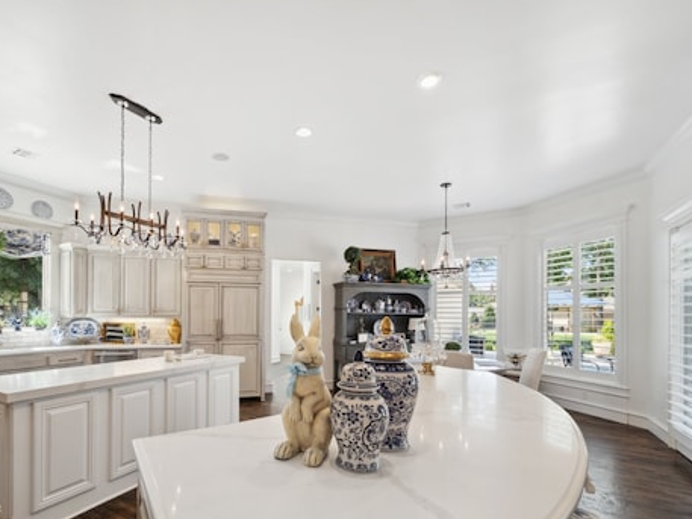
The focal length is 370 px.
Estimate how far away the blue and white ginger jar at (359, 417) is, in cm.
93.5
